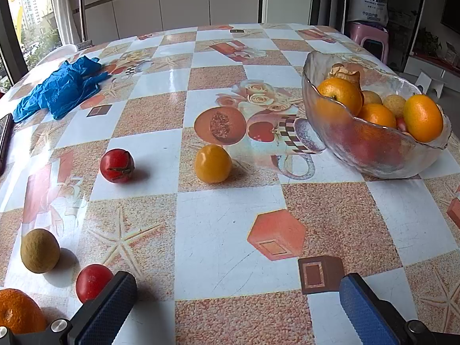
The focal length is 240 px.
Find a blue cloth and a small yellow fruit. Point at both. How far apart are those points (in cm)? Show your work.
Blue cloth: pixel (66, 88), depth ≈ 21.1 cm
Small yellow fruit: pixel (213, 163), depth ≈ 13.8 cm
Offset across the image ≈ 21.9 cm
Depth offset = 21.1 - 13.8 = 7.3 cm
Straight-line distance = √(offset across the image² + depth offset²) = √(21.9² + 7.3²) = 23.1 cm
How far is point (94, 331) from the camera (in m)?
0.065
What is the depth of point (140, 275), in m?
0.116
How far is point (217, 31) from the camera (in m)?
0.371
